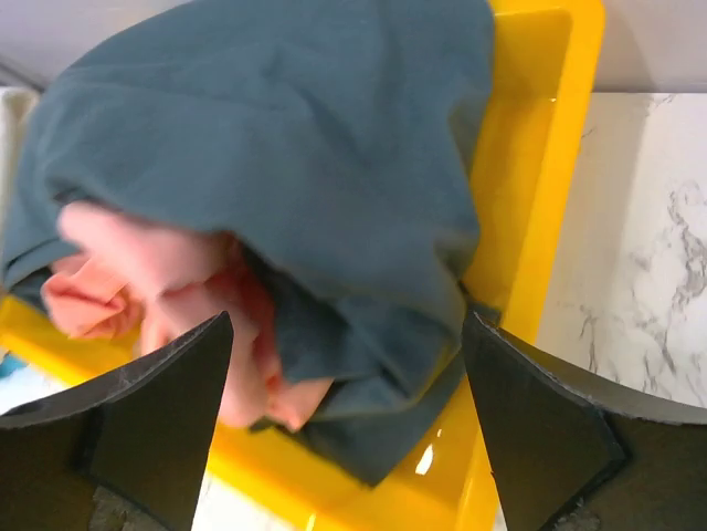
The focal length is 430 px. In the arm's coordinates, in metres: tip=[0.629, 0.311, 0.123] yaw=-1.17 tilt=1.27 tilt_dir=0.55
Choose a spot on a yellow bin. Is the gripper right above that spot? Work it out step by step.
Yellow bin: pixel (548, 39)
Spot straight below the gripper: (392, 347)
Gap right in the picture: about 0.083 m
Gap up in the picture: about 0.128 m
Picture right, in the arm's axes = (cos(yaw), sin(yaw)) = (cos(-1.17), sin(-1.17)) = (0.390, -0.921)
Picture up, in the arm's axes = (-sin(yaw), cos(yaw)) = (0.921, 0.390)
Move = gap right * picture right + gap up * picture up = 0.083 * (0.390, -0.921) + 0.128 * (0.921, 0.390) = (0.150, -0.027) m
Goal = tip + move = (0.629, 0.311) + (0.150, -0.027) = (0.779, 0.284) m
Distance to move = sqrt(0.150^2 + (-0.027)^2) = 0.152 m
Lined up (within 0.02 m)? 0.152 >= 0.02, so no
